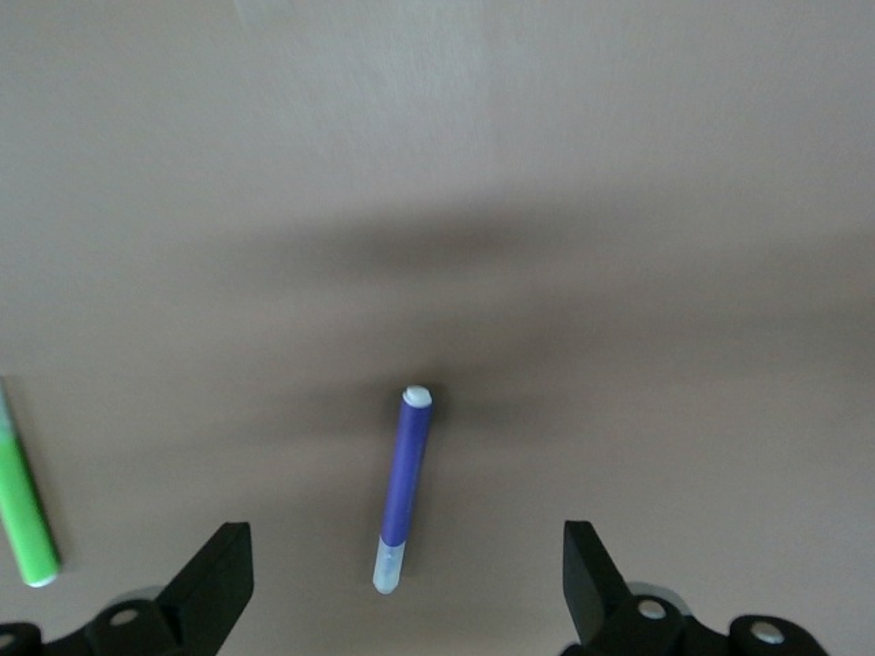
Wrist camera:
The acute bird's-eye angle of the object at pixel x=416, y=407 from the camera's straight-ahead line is 10 deg.
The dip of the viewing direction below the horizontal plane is 70 deg.
